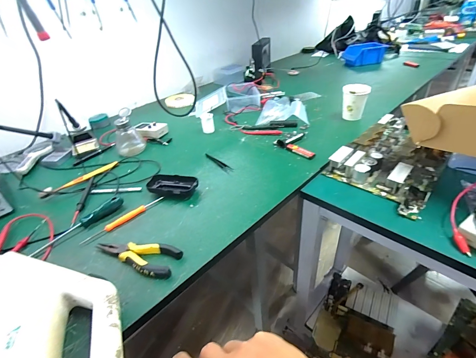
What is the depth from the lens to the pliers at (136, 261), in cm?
42.2
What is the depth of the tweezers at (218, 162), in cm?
64.0
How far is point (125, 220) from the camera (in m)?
0.497
